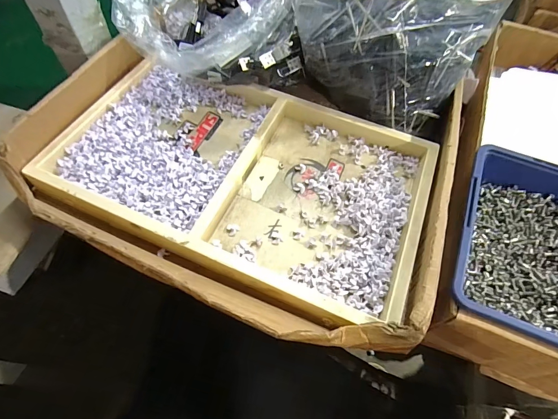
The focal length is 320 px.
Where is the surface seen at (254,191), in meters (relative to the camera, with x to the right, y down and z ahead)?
(-0.023, -0.017, 0.297)

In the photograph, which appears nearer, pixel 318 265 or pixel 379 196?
pixel 318 265

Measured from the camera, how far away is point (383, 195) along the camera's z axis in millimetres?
294

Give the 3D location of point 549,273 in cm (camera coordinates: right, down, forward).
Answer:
(20.4, 4.8, 24.8)

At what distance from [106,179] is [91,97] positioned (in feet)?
0.310

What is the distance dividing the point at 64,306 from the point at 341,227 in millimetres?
1086

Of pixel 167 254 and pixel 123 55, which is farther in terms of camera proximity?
pixel 123 55

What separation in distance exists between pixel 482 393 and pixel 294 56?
3.049ft

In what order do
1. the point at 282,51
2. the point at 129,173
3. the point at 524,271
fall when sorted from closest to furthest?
the point at 524,271 → the point at 129,173 → the point at 282,51

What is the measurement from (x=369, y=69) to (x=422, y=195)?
127 millimetres

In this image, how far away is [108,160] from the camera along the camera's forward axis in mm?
288

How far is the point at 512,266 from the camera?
0.250 m

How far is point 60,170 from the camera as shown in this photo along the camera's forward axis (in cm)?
28.1

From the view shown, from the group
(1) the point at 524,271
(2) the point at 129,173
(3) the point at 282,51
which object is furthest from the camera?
(3) the point at 282,51

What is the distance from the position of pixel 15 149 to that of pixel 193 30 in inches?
9.11

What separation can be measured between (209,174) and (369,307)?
6.97 inches

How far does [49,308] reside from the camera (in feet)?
3.240

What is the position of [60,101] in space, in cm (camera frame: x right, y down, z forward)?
(-19.1, -9.4, 27.6)

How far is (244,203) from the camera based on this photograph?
0.289 meters

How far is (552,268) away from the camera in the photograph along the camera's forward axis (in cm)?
25.1

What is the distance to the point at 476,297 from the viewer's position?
22.5 centimetres

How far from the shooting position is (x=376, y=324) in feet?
0.700

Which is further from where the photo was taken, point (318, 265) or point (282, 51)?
point (282, 51)
